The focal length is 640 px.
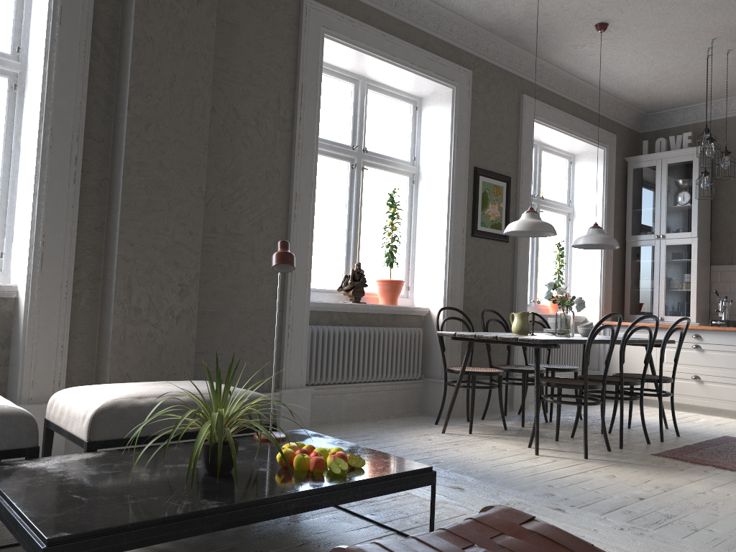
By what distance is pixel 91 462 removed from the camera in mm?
2174

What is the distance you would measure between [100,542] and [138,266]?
2092mm

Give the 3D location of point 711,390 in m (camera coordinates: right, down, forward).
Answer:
(3.02, 1.09, 6.07)

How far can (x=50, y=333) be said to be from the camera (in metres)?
3.27

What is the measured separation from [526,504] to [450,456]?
0.98 m

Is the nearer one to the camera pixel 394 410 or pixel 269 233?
pixel 269 233

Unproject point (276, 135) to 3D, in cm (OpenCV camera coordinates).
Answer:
(-79, -93, 422)

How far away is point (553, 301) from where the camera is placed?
182 inches

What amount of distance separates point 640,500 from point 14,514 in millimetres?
2631

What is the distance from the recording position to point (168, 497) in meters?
1.83

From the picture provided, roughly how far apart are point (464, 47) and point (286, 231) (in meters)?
2.47

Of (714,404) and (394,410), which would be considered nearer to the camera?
(394,410)

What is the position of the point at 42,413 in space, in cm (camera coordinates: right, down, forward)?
(-178, 69, 321)

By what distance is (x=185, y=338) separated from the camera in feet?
11.7

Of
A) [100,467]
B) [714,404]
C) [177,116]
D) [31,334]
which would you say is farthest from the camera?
[714,404]

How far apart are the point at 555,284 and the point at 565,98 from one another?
2.76 m

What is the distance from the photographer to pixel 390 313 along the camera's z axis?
5163mm

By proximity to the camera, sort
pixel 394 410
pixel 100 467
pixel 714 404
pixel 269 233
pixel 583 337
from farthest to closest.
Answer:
1. pixel 714 404
2. pixel 394 410
3. pixel 583 337
4. pixel 269 233
5. pixel 100 467

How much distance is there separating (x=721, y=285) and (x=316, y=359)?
4679mm

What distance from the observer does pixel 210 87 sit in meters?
3.70

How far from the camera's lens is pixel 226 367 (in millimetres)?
3965

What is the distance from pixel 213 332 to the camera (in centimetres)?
391
